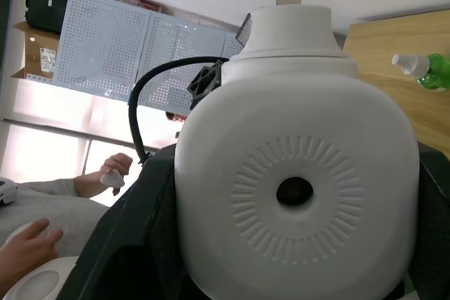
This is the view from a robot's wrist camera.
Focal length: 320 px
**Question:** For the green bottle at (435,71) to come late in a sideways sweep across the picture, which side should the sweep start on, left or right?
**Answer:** left

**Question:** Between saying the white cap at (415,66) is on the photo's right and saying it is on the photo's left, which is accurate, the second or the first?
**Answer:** the first

